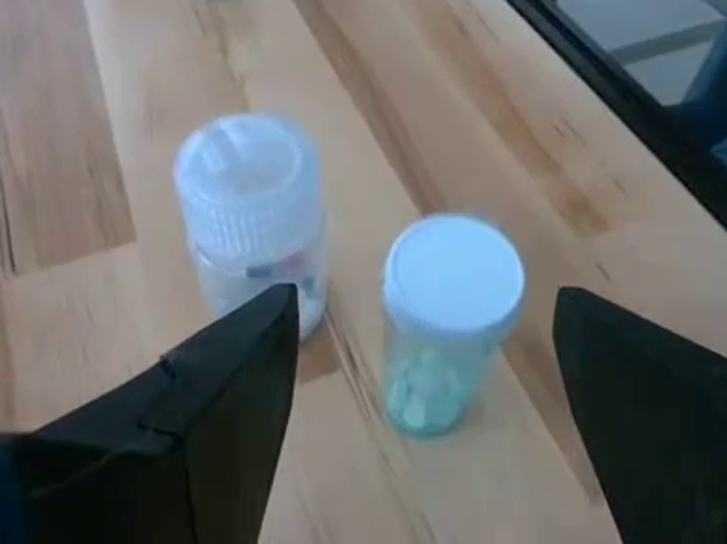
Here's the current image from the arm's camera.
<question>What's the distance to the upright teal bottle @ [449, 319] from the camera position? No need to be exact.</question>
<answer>12 cm</answer>
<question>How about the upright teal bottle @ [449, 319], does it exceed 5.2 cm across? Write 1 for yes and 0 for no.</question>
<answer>0</answer>
